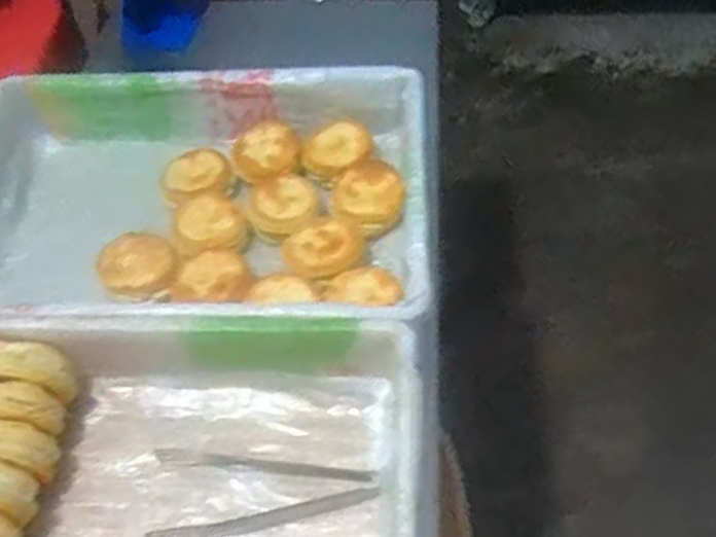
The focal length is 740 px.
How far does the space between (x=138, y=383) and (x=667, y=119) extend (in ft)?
7.605

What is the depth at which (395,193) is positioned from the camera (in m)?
0.957

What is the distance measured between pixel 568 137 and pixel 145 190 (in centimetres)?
184.6

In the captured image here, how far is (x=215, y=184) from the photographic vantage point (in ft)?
3.394

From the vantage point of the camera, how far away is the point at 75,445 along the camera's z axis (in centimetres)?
82.7

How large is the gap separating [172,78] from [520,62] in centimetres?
176.9

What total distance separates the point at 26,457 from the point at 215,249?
0.329 m

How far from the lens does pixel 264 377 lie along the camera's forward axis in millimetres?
832

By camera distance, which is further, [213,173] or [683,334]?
[683,334]

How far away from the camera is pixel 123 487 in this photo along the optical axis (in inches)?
31.18

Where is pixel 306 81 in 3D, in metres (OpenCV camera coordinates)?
(-0.070, -0.252, 1.007)

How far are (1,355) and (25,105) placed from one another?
0.445 meters

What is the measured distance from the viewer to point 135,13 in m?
1.332

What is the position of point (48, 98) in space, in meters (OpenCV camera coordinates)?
(-0.449, -0.247, 1.082)

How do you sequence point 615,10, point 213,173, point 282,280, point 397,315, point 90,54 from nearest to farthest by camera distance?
point 397,315
point 282,280
point 213,173
point 90,54
point 615,10

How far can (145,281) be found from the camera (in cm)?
92.5

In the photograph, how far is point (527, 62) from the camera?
254.9cm

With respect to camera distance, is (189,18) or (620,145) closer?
(189,18)

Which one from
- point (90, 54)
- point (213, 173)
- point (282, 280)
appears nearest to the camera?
point (282, 280)

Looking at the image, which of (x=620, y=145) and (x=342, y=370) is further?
(x=620, y=145)

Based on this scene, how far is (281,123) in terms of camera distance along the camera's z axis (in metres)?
1.081

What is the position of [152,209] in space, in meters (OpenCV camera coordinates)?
(-0.316, -0.091, 1.148)

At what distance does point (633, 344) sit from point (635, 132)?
1.047 metres
